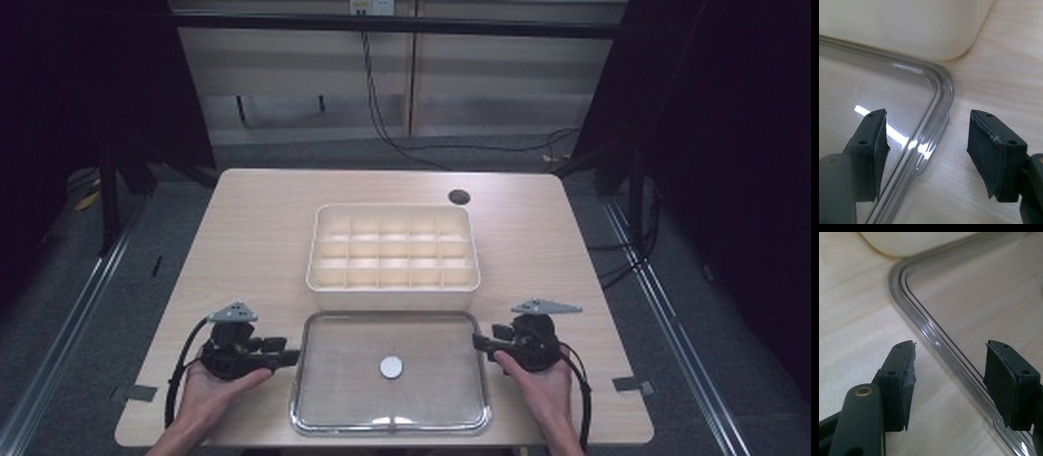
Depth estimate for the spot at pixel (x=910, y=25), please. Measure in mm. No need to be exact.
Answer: 136 mm
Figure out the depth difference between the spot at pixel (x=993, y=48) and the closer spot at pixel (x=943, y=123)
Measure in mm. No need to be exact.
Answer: 25 mm
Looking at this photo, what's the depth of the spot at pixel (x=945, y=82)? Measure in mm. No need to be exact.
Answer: 155 mm
